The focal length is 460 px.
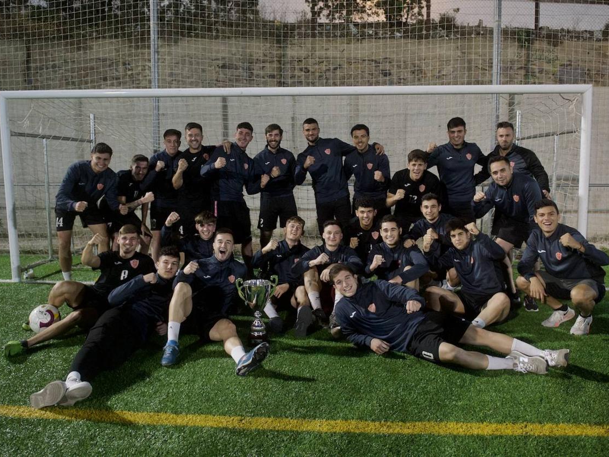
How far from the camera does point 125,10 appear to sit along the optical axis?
889cm

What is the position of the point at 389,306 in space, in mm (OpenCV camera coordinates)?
(630, 580, 3392)

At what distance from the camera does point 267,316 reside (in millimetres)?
4177

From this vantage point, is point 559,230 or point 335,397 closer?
point 335,397

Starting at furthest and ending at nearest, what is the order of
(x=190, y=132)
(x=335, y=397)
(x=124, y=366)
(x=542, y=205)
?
1. (x=190, y=132)
2. (x=542, y=205)
3. (x=124, y=366)
4. (x=335, y=397)

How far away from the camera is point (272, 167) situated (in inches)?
207

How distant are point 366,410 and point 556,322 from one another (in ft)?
7.79

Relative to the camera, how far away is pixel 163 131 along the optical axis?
26.1 ft

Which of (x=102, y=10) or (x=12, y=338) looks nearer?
(x=12, y=338)

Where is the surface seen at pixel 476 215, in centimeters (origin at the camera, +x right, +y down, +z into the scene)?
(188, -14, 500)

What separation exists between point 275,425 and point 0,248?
8.46 meters

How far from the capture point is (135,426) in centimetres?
246

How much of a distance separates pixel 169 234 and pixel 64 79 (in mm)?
6086

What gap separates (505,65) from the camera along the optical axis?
8.71m

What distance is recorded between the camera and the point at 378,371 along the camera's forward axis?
3.11m

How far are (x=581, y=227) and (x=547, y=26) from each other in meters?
5.59

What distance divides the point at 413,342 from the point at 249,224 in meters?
2.83

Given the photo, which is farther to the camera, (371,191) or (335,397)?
(371,191)

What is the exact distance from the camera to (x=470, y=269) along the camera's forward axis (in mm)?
4089

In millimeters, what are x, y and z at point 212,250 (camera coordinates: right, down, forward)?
(-876, 206, 4407)

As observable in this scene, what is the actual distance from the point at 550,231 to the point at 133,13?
883 centimetres

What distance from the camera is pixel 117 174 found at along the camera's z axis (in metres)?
5.51

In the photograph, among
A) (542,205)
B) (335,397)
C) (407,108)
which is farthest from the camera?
(407,108)
